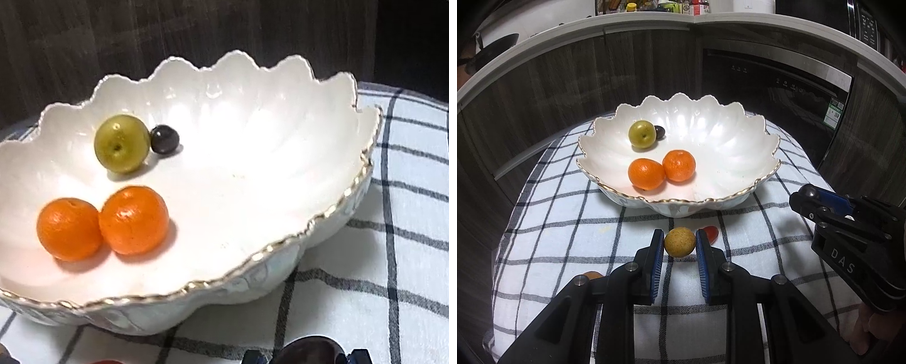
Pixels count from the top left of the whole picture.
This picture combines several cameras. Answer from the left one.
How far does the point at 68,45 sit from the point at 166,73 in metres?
0.377

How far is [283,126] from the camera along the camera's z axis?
0.314 metres

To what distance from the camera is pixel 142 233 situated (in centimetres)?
22.8

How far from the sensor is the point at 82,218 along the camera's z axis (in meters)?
0.232

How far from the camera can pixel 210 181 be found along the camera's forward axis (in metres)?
0.297

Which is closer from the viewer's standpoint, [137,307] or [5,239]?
[137,307]

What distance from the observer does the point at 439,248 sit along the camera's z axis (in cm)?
20.6

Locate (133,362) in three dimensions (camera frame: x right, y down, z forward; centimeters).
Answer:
(-5.2, 9.2, 18.5)

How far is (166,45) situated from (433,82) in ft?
1.522

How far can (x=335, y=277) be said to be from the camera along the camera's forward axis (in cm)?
20.6

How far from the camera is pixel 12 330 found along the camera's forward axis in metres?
0.216

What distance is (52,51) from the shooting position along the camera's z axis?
2.052 ft

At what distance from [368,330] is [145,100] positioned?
0.943 feet

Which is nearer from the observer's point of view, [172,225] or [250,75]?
[172,225]

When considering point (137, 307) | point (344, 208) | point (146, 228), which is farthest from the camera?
point (146, 228)

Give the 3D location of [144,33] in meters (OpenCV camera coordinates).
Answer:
(-0.151, -0.268, 0.654)

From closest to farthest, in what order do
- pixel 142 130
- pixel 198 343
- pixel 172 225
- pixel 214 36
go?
pixel 198 343 → pixel 172 225 → pixel 142 130 → pixel 214 36

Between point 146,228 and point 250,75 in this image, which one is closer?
point 146,228

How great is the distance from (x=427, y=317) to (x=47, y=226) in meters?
0.228

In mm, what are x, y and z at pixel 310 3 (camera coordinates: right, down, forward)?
(143, -350, 677)

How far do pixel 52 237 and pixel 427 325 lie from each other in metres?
0.222

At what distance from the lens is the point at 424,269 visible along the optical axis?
0.196m

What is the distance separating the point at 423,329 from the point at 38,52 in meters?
0.708
